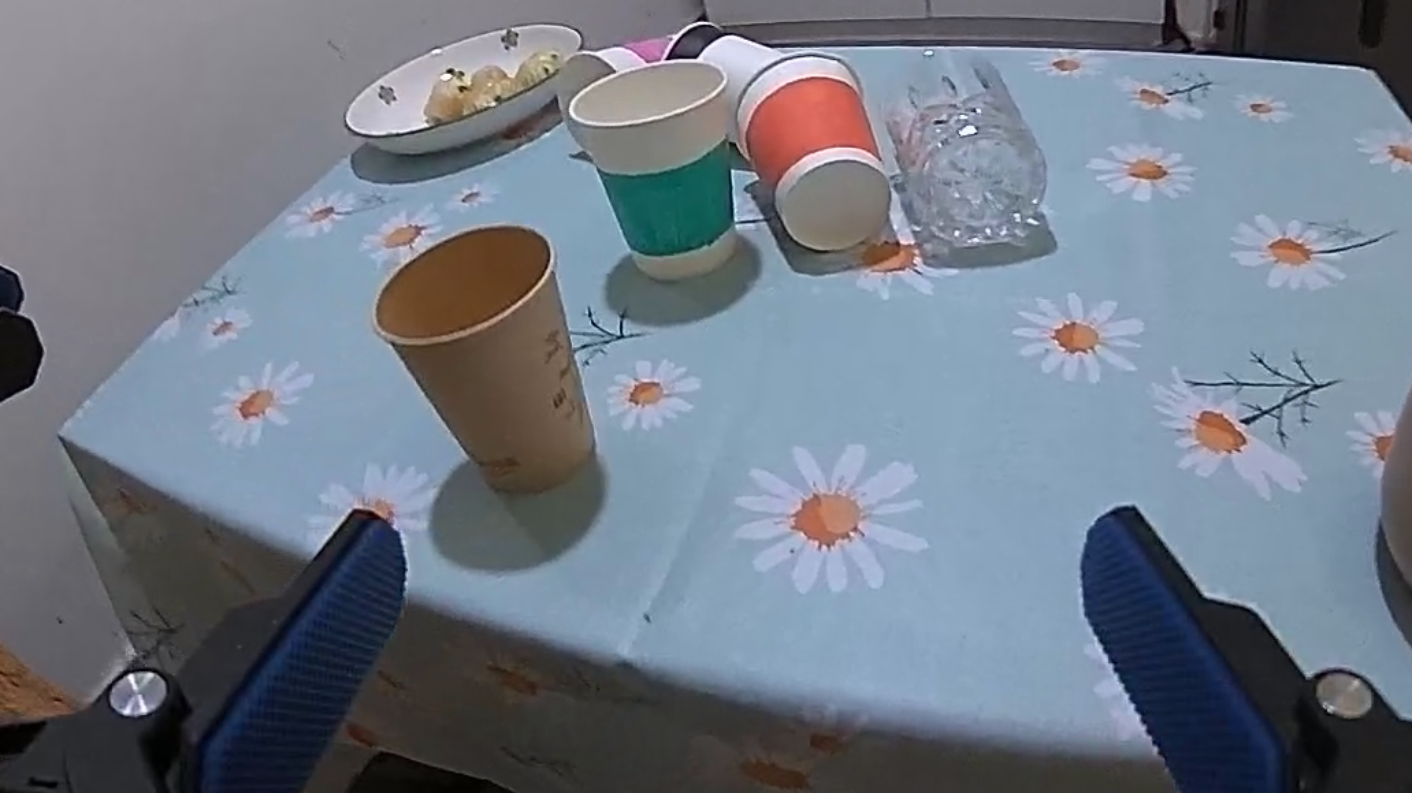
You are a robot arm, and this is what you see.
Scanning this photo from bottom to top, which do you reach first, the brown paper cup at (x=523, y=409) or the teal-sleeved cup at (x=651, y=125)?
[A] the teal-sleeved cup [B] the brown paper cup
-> B
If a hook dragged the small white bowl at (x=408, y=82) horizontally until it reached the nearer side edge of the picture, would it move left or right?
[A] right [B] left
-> B
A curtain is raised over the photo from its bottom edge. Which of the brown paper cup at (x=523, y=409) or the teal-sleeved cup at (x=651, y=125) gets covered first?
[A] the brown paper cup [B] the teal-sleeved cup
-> A
